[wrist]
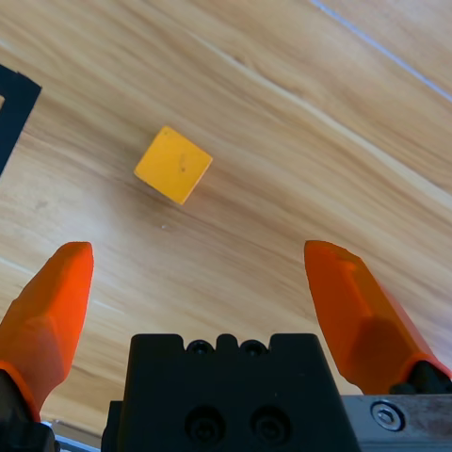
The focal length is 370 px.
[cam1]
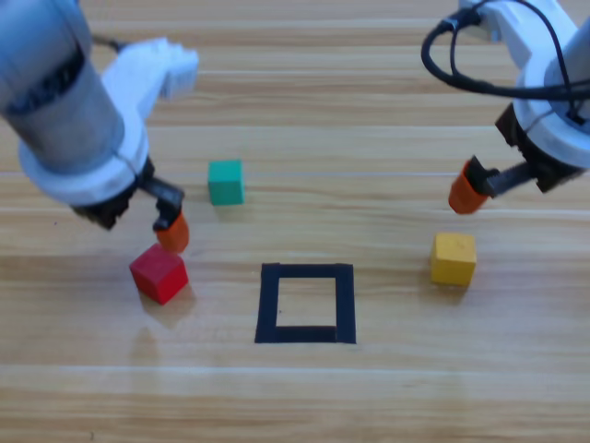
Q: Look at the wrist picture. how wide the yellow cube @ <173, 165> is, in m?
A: The span of the yellow cube @ <173, 165> from edge to edge is 0.041 m.
